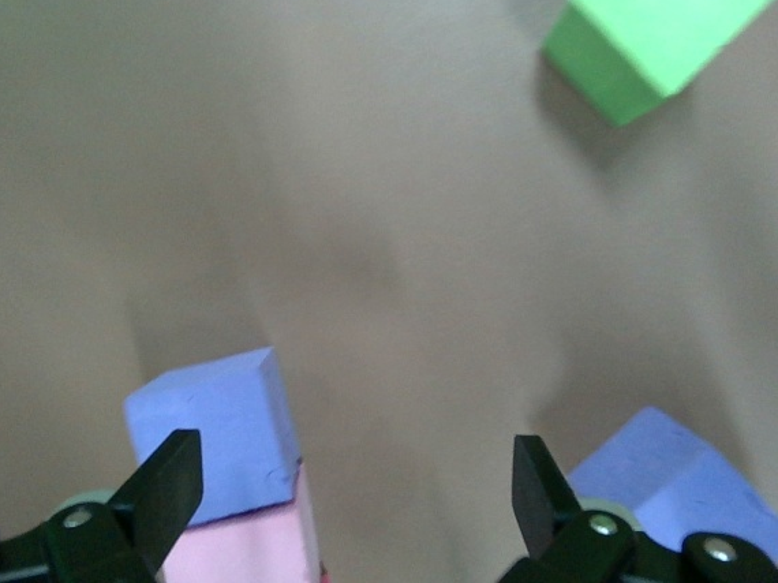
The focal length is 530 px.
As pictured, is the purple block located at (653, 467) to the left or the right of the gripper fingers? right
In the camera view, which horizontal direction from the gripper is the pink block located at (268, 545) in? left
